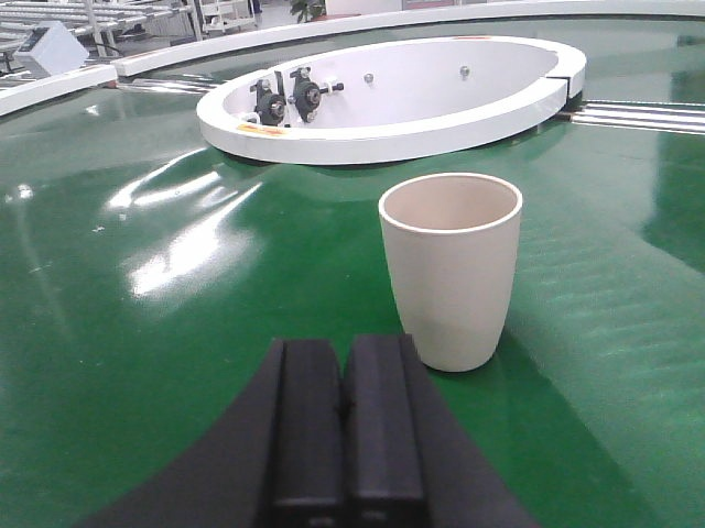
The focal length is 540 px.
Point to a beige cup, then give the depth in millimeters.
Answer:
[452, 267], 280 millimeters

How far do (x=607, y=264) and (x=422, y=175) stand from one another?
23.0 centimetres

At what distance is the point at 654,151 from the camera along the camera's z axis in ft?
1.891

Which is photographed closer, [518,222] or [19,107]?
[518,222]

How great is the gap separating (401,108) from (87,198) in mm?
685

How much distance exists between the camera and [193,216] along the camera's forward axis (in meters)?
0.568

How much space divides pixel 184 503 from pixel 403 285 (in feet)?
0.799

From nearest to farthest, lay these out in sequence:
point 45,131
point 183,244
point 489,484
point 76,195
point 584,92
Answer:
point 489,484
point 183,244
point 76,195
point 584,92
point 45,131

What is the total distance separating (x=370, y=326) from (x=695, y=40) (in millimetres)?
1001

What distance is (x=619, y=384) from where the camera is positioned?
30.2cm

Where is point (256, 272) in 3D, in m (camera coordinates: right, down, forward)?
(-0.070, 0.027, 0.453)

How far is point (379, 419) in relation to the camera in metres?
0.090

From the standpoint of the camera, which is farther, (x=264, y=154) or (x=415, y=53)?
(x=415, y=53)

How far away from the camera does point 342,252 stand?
46.7 centimetres

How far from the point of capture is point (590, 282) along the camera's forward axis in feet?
1.270

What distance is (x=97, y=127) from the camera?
3.078 ft

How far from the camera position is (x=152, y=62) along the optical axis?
1346mm

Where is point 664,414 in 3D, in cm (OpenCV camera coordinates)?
(16.6, 9.0, 28.1)
